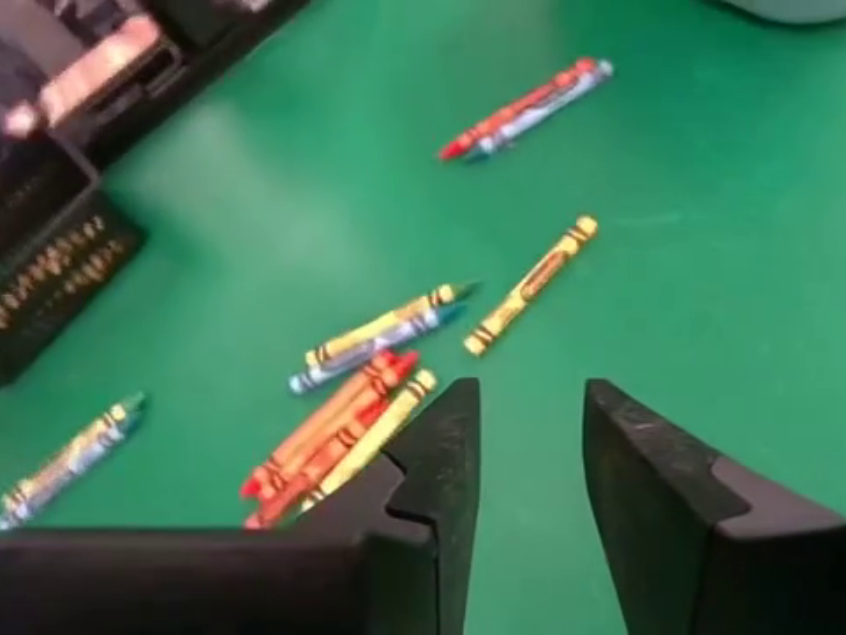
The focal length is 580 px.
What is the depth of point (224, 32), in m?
0.419
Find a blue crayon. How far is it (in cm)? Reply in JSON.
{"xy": [430, 318], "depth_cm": 26.0}
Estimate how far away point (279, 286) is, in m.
0.309
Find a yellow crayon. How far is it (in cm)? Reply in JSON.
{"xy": [575, 237], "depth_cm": 25.4}
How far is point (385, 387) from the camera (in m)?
0.252
